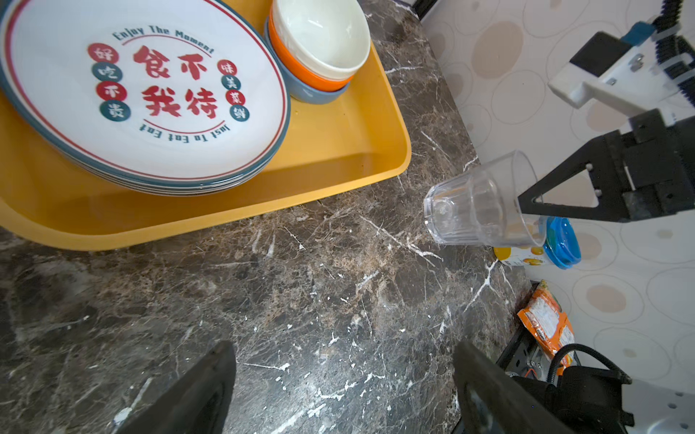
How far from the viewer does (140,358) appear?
186mm

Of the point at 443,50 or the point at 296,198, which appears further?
the point at 443,50

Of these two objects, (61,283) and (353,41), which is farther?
(353,41)

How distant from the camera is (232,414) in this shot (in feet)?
0.677

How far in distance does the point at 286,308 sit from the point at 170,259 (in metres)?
0.113

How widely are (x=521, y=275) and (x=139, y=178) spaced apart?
664 millimetres

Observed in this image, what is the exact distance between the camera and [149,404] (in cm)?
18.2

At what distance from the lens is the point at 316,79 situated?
27.4cm

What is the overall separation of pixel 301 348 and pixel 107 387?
14.7cm

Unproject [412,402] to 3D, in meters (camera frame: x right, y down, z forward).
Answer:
(0.085, 0.217, 0.305)

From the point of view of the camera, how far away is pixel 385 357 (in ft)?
0.986

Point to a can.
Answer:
(541, 244)

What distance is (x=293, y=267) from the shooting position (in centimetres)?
26.8

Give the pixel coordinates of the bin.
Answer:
(230, 206)

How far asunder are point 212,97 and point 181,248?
0.452 feet

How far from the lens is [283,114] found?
0.253m

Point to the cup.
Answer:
[478,203]

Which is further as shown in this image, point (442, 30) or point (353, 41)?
point (442, 30)

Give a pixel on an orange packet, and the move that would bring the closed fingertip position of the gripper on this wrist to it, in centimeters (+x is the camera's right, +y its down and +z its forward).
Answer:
(545,323), offset (39.2, 14.2, 38.0)

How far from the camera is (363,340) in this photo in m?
0.291

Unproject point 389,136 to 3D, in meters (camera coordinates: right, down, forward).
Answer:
(0.062, -0.104, 0.336)
